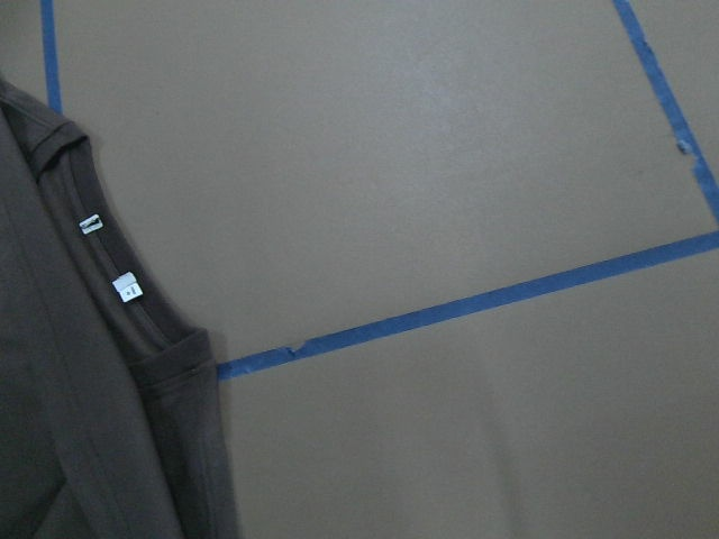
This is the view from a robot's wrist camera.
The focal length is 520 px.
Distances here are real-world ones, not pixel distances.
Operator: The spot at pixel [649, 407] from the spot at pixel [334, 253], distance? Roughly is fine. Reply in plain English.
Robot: approx 20 centimetres
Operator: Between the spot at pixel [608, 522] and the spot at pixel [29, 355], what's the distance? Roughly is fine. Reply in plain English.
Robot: approx 35 centimetres
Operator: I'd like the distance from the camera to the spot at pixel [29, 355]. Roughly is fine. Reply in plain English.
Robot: 33 centimetres or so.
